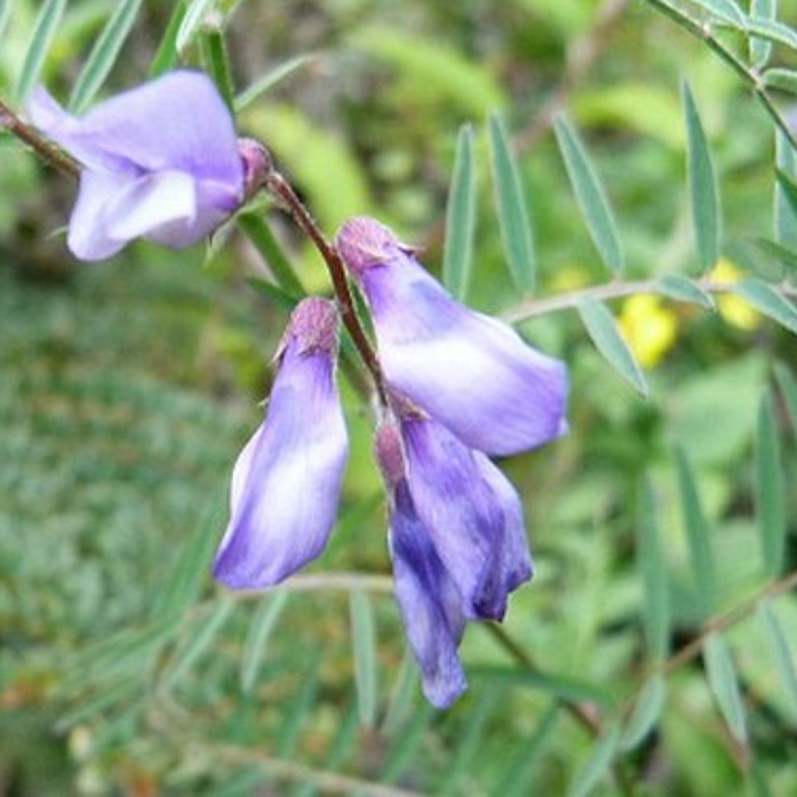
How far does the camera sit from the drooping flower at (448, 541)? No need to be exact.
0.15 m.
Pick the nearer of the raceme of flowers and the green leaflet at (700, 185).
The raceme of flowers.
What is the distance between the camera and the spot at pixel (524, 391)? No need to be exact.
0.14 m.
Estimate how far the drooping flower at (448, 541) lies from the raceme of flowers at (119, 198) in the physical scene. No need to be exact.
0.03 m.
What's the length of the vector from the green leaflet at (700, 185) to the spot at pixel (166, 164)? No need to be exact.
0.06 m.
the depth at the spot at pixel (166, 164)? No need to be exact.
0.14 m.
